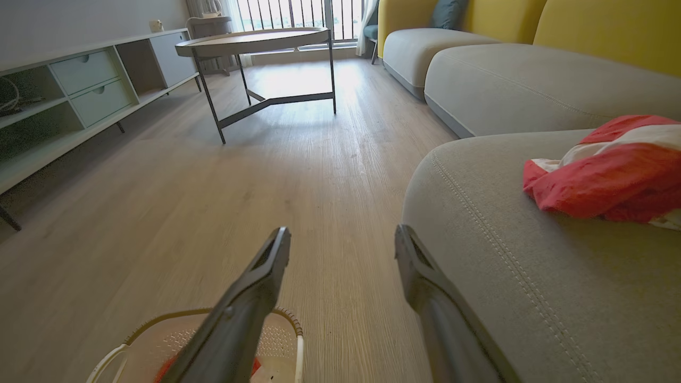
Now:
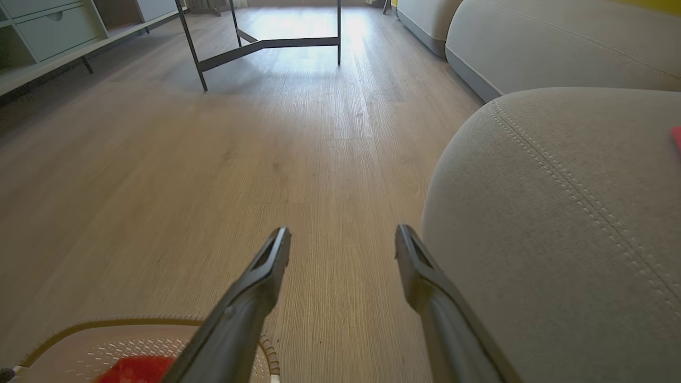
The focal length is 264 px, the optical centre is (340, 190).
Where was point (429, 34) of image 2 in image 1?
[410, 82]
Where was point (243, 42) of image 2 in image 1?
[253, 101]
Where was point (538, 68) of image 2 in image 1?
[492, 111]
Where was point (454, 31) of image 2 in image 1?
[429, 81]
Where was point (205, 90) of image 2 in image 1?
[224, 143]
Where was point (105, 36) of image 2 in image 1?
[137, 102]
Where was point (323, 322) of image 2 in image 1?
[332, 318]
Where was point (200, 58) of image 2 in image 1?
[219, 118]
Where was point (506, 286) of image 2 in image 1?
[436, 262]
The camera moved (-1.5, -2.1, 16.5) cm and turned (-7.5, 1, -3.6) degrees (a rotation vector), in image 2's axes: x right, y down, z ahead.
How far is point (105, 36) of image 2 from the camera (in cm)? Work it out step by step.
Match in image 1: (137, 102)
Lens distortion: too large to triangulate
Depth ≈ 126.2 cm
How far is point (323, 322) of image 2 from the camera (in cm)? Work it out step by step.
Match in image 1: (332, 318)
Lens distortion: small
With the camera's turn undone = (332, 318) rotated by (7.5, -1, 3.6) degrees = (321, 277)
Disparity in y = 277 − 322 = -45 px
Pixels from centre = 277 − 190 = 87 px
Depth = (focal length × move down − pixels from centre × move ahead) ÷ disparity = (264 × (-2.1) − 87 × 16.5) ÷ (-45) = (-554.4 − 1435.5) ÷ (-45) = -1989.9 ÷ (-45) = 44.2 cm
